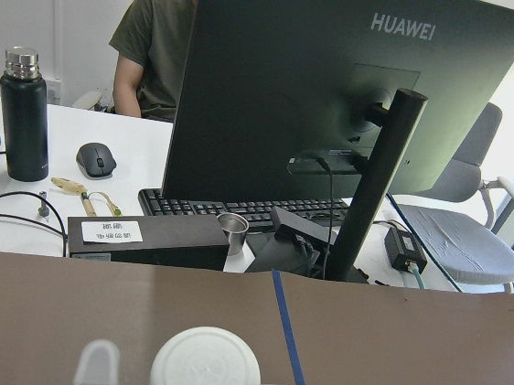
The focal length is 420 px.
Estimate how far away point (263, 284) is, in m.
0.518
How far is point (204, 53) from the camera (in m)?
0.462
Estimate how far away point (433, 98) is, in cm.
62.1
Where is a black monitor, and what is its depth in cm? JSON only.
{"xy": [285, 75], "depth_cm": 50.9}
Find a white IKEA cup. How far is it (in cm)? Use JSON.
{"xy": [206, 361], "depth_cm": 22.6}
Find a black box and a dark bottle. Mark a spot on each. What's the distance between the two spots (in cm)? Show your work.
Black box: at (192, 241), depth ~ 62.3 cm
Dark bottle: at (23, 87), depth ~ 68.4 cm
Difference in the image plane ~ 37.3 cm
Depth difference = 68.4 - 62.3 = 6.1 cm
Distance = sqrt(difference in the image plane**2 + depth difference**2) = sqrt(37.3**2 + 6.1**2) = 37.8 cm
